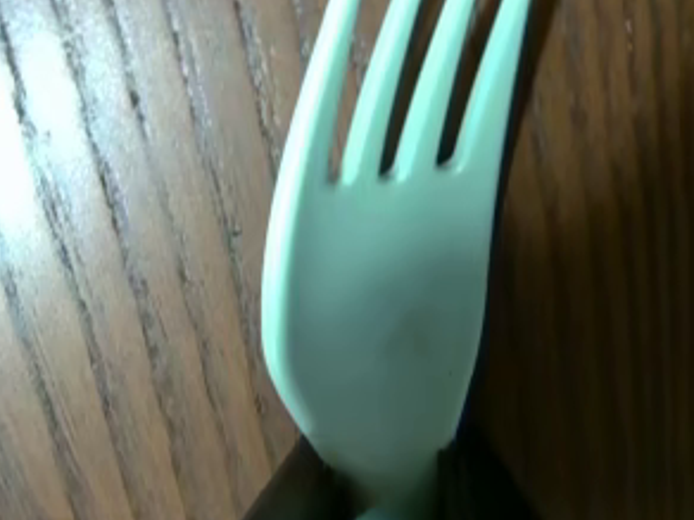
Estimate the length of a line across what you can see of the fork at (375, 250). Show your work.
Real size: about 2.3 cm
Endpoints: (269, 234), (485, 267)
Apparent size = sqrt((485 - 269)^2 + (267 - 234)^2) = 219 px
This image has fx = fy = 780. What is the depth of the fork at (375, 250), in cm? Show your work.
Depth = focal length * real size / apparent size = 780 * 2.3 / 219 = 8.2 cm
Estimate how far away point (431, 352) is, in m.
0.083
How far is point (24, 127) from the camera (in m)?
0.082
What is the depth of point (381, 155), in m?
0.079
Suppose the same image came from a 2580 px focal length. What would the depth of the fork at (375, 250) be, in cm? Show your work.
Depth = focal length * real size / apparent size = 2580 * 2.3 / 219 = 27.1 cm
